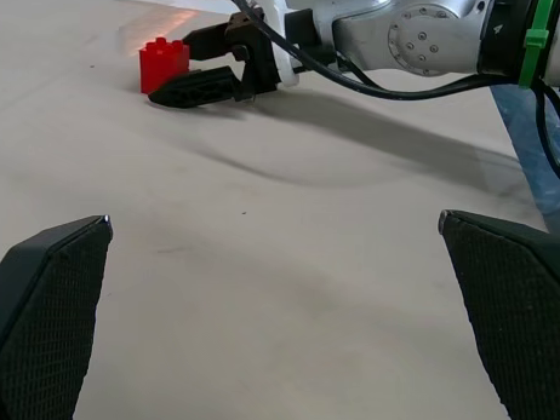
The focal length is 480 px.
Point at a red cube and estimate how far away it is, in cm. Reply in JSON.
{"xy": [160, 62], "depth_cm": 38.0}
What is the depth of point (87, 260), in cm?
8.9
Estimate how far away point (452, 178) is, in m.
0.325
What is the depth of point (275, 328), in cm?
20.9
